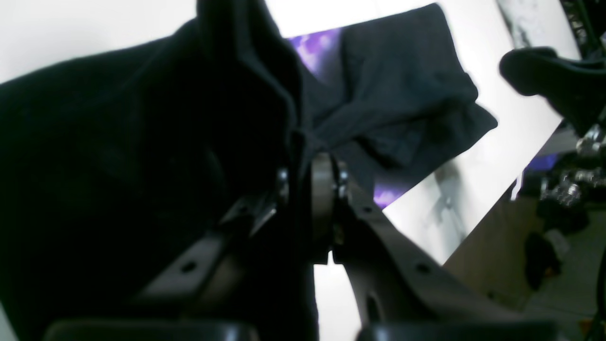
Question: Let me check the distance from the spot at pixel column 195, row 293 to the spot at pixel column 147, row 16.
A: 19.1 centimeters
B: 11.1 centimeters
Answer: A

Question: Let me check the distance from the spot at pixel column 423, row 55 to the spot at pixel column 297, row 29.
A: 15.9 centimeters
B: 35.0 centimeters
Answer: A

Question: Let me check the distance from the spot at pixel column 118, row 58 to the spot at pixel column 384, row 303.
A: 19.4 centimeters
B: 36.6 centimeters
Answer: A

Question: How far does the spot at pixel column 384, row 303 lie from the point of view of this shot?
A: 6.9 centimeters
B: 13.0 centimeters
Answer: A

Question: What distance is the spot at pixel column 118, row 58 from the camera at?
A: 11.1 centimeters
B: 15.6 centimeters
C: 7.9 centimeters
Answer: B

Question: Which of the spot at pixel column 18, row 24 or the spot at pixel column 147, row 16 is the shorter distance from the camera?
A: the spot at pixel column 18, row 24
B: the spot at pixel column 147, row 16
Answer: A

